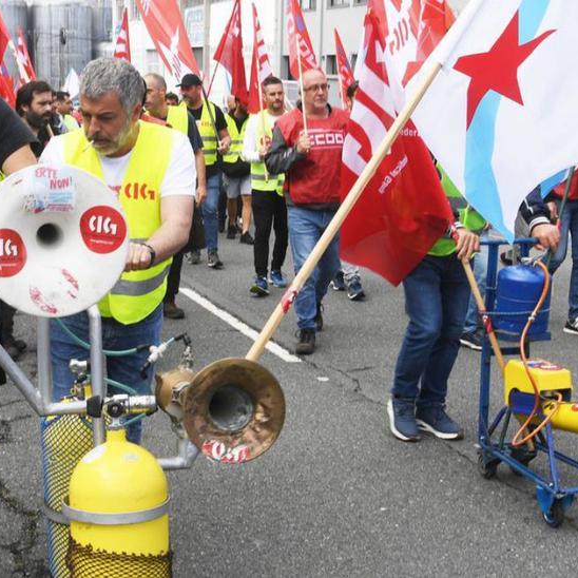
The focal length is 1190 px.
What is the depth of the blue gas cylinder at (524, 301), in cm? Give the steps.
Edge pixels: (516, 264), (515, 342)
Physical size ≈ 32.3 cm
Size in the image = √((516 - 515)² + (342 - 264)²) = 78 px
Depth = focal length × physical size / size in the image = 1190 × 32.3 / 78 = 492.8 cm
